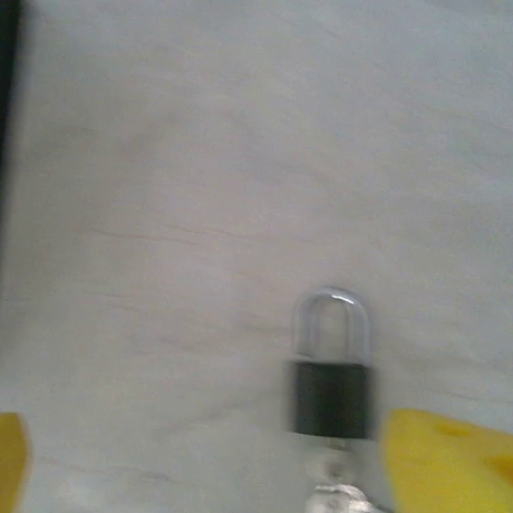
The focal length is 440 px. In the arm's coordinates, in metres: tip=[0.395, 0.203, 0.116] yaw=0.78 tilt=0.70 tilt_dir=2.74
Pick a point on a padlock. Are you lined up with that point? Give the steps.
Padlock: at (332, 385)
Going straight down, the gripper lands at: (277, 390)
Error right in the picture ≈ 0.023 m
Error up in the picture ≈ 0.004 m
Picture right, in the arm's axes = (cos(yaw), sin(yaw)) = (cos(0.78), sin(0.78)) = (0.711, 0.703)
Picture up, in the arm's axes = (-sin(yaw), cos(yaw)) = (-0.703, 0.711)
Move = error right × picture right + error up × picture up = 0.023 × (0.711, 0.703) + 0.004 × (-0.703, 0.711) = (0.014, 0.019) m
Target = tip + move = (0.395, 0.203) + (0.014, 0.019) = (0.409, 0.222) m
Length of the move = √(0.014² + 0.019²) = 0.024 m
Lined up (within 0.02 m)? 0.024 ≥ 0.02, so no
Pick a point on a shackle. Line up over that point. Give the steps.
Shackle: at (332, 318)
Going straight down, the gripper lands at: (277, 390)
Error right in the picture ≈ 0.025 m
Error up in the picture ≈ 0.031 m
Picture right, in the arm's axes = (cos(yaw), sin(yaw)) = (cos(0.78), sin(0.78)) = (0.711, 0.703)
Picture up, in the arm's axes = (-sin(yaw), cos(yaw)) = (-0.703, 0.711)
Move = error right × picture right + error up × picture up = 0.025 × (0.711, 0.703) + 0.031 × (-0.703, 0.711) = (-0.004, 0.040) m
Target = tip + move = (0.395, 0.203) + (-0.004, 0.040) = (0.391, 0.243) m
Length of the move = √((-0.004)² + 0.040²) = 0.040 m
Lined up already (within 0.02 m)? 0.040 ≥ 0.02, so no
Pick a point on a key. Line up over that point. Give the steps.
Key: at (336, 507)
Going straight down, the gripper lands at: (277, 390)
Error right in the picture ≈ 0.022 m
Error up in the picture ≈ -0.046 m
Picture right, in the arm's axes = (cos(yaw), sin(yaw)) = (cos(0.78), sin(0.78)) = (0.711, 0.703)
Picture up, in the arm's axes = (-sin(yaw), cos(yaw)) = (-0.703, 0.711)
Move = error right × picture right + error up × picture up = 0.022 × (0.711, 0.703) + (-0.046) × (-0.703, 0.711) = (0.048, -0.017) m
Target = tip + move = (0.395, 0.203) + (0.048, -0.017) = (0.443, 0.186) m
Length of the move = √(0.048² + (-0.017)²) = 0.051 m
Lined up already (within 0.02 m)? 0.051 ≥ 0.02, so no
